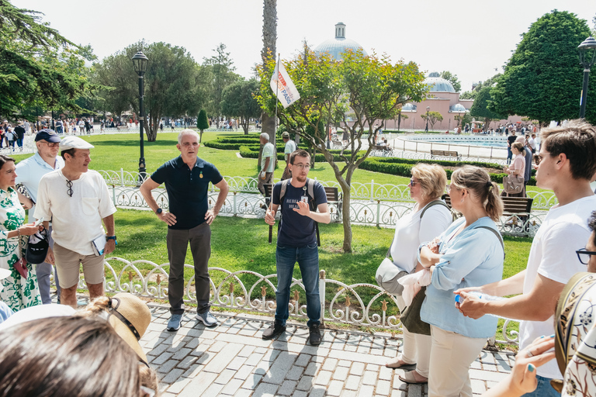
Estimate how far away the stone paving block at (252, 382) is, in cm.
354.1
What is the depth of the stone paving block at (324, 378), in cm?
362.3
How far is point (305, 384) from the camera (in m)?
3.542
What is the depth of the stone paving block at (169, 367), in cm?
376.2
